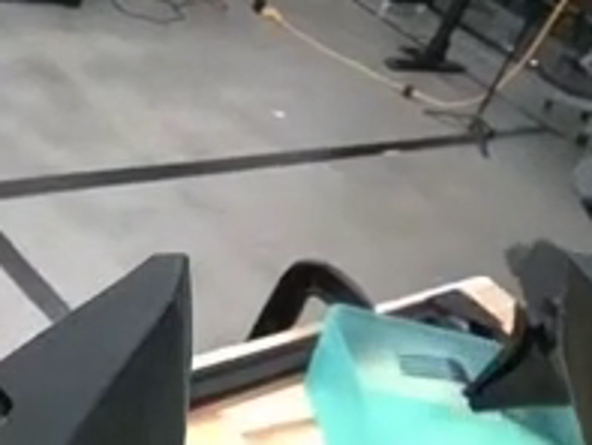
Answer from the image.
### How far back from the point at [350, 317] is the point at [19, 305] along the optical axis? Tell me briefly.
Roughly 1.3 m.

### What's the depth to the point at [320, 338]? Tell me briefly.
0.8 m from the camera.

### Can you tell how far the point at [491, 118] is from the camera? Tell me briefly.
Depth: 4.7 m.

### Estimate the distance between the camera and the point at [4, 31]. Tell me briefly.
3.2 m, roughly.

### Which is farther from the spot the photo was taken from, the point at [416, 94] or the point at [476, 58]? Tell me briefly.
The point at [476, 58] lies farther out.

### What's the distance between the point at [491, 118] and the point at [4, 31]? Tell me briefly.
About 2.4 m.

